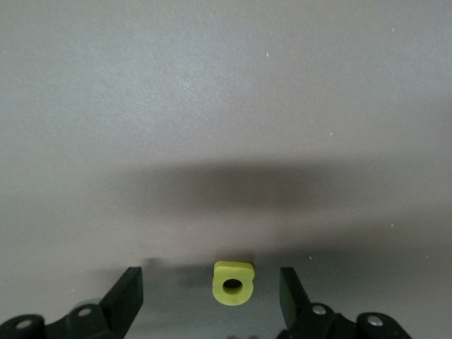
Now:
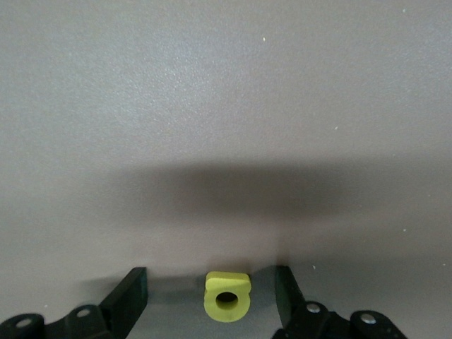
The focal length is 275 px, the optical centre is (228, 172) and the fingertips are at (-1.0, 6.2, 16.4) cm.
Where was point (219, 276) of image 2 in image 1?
[226, 265]
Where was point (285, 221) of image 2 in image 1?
[285, 216]
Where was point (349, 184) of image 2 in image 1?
[342, 184]
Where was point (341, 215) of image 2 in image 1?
[335, 211]
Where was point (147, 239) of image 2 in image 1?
[162, 232]
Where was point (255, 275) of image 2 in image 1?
[258, 264]
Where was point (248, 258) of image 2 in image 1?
[252, 249]
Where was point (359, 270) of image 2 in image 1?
[352, 261]
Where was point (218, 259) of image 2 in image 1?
[225, 250]
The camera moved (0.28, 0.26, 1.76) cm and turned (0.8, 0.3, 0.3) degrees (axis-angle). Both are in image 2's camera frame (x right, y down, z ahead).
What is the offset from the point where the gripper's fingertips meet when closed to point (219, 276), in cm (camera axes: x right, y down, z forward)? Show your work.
Same point in image 1: (226, 265)
Lens distortion: small
Corrected for the turn = (226, 265) rotated by (-0.8, -0.3, -0.3) degrees = (225, 269)
Shift in y = 269 − 276 = -7 px, too small to triangulate
Depth ≈ 14.6 cm
Right of the camera = (x − centre x) × depth / focal length = (219 − 228) × 14.6 / 275 = -0.5 cm
Down from the camera = (y − centre y) × depth / focal length = (276 − 172) × 14.6 / 275 = 5.5 cm
From the fingertips = (right, down, depth) − fingertips = (-0.5, 5.5, 14.6) − (-1.0, 6.2, 16.4) = (0.5, -0.7, -1.8) cm
Is that point where the fingertips would close? yes
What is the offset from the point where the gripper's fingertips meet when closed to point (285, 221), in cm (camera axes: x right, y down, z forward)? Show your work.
Same point in image 1: (285, 216)
Lens distortion: small
Corrected for the turn = (285, 216) rotated by (-0.8, -0.3, -0.3) degrees = (284, 220)
Shift in x = 284 − 285 = -1 px, too small to triangulate
Depth ≈ 14.7 cm
Right of the camera = (x − centre x) × depth / focal length = (285 − 228) × 14.7 / 275 = 3.0 cm
Down from the camera = (y − centre y) × depth / focal length = (221 − 172) × 14.7 / 275 = 2.6 cm
From the fingertips = (right, down, depth) − fingertips = (3.0, 2.6, 14.7) − (-1.0, 6.2, 16.4) = (4.0, -3.6, -1.7) cm
Is that point where the fingertips would close? no
